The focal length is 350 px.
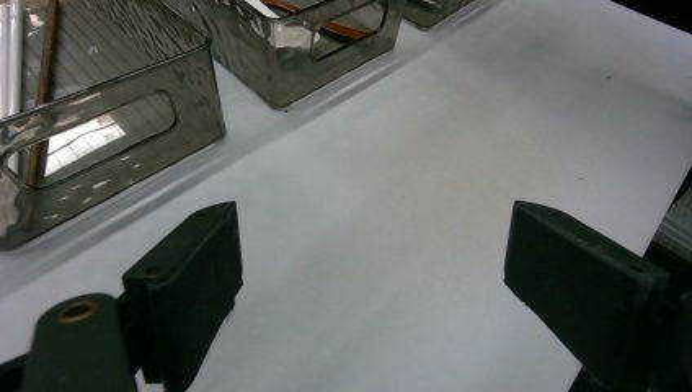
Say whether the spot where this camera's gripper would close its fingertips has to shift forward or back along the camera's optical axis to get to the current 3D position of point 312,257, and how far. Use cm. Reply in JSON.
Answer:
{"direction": "forward", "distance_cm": 10.4}

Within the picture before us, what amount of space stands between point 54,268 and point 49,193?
0.139ft

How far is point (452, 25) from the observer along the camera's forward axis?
0.39 meters

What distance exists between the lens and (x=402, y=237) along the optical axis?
0.758 ft

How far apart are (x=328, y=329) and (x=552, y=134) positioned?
9.91 inches

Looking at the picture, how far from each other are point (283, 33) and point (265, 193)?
4.18 inches

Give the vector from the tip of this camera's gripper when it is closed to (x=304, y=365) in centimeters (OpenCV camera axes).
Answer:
(-3.1, 8.1, 7.0)

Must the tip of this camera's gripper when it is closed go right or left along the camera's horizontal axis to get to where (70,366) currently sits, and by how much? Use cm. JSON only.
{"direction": "left", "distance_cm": 4.8}

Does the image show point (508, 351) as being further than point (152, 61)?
No

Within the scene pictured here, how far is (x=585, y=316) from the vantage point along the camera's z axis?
74 millimetres

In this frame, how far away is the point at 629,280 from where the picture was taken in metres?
0.06

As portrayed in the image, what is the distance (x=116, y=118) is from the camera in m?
0.26

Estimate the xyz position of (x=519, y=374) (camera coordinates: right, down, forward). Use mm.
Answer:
(96, 98, 191)

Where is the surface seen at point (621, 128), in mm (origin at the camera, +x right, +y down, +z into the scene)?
(252, -61, 319)

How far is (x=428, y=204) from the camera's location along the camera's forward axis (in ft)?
0.81

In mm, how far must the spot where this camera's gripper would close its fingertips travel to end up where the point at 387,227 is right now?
124

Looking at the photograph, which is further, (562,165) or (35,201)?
(562,165)

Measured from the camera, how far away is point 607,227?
25.4 centimetres

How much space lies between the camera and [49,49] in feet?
0.94

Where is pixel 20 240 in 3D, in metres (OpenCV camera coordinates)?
(-0.181, 0.025, 0.196)

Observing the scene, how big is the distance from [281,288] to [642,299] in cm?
17.1

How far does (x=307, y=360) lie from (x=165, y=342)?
134 millimetres

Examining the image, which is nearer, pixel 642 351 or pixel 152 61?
pixel 642 351

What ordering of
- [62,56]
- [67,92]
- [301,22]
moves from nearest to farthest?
[301,22] → [67,92] → [62,56]

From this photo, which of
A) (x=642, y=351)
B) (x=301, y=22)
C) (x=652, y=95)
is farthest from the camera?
(x=652, y=95)

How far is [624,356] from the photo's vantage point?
66mm

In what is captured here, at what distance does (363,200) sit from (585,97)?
0.26 meters
